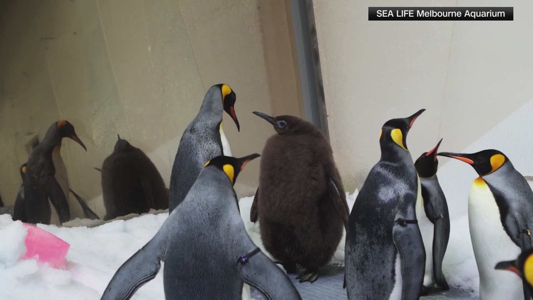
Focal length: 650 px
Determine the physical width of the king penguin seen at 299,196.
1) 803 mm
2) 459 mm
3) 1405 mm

2

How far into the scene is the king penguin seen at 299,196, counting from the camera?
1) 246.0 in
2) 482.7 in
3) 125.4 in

3

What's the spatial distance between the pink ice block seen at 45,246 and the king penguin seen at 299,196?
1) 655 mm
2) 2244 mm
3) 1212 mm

3

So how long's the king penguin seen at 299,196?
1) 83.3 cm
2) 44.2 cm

1

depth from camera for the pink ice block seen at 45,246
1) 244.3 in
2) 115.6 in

2

